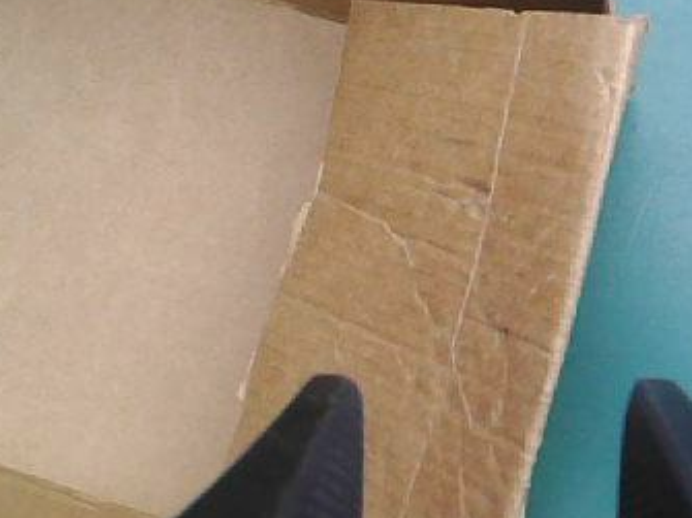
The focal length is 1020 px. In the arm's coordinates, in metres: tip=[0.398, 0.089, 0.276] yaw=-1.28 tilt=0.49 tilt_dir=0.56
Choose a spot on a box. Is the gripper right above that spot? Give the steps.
Box: at (199, 126)
Where the gripper would land: (571, 357)
Offset right in the picture: about -0.123 m
Offset up in the picture: about 0.072 m
Picture right, in the arm's axes = (cos(yaw), sin(yaw)) = (cos(-1.28), sin(-1.28)) = (0.287, -0.958)
Picture up, in the arm's axes = (-sin(yaw), cos(yaw)) = (0.958, 0.287)
Move = offset right * picture right + offset up * picture up = -0.123 * (0.287, -0.958) + 0.072 * (0.958, 0.287) = (0.034, 0.138) m
Goal = tip + move = (0.398, 0.089) + (0.034, 0.138) = (0.432, 0.227) m
Distance to move = sqrt(0.034^2 + 0.138^2) = 0.142 m
Lined up (within 0.02 m)? 0.142 >= 0.02, so no
